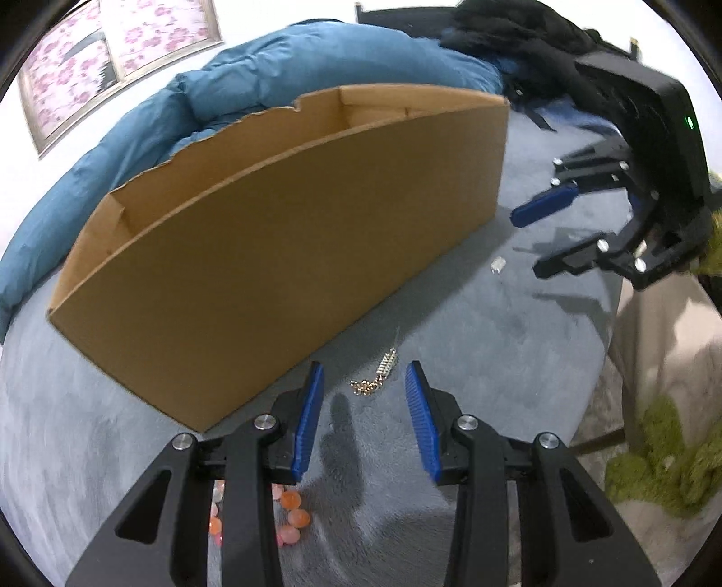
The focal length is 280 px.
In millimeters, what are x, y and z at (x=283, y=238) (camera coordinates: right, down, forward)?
(-30, -25, 101)

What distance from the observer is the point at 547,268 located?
141 millimetres

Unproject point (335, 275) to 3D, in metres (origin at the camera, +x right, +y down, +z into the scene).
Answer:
(-0.013, -0.014, 0.133)

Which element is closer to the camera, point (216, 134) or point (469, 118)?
point (469, 118)

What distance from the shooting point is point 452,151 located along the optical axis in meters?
0.14

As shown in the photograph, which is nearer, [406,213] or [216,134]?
[406,213]

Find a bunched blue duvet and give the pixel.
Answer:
(280,67)

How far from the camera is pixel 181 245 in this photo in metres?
0.07

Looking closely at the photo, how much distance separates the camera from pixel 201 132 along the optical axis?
46.7 centimetres

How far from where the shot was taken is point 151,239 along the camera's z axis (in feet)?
0.22

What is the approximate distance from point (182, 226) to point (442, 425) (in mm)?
103

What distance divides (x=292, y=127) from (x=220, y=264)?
0.778 ft

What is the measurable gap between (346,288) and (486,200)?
144 millimetres

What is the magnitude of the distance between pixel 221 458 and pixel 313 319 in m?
0.09

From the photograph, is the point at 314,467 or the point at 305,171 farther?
the point at 314,467

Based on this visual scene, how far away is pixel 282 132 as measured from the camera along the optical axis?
0.24 m

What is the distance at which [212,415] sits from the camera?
0.13 meters

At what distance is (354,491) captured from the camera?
107 millimetres

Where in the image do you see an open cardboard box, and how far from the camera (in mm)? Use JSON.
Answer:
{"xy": [280, 252], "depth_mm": 104}
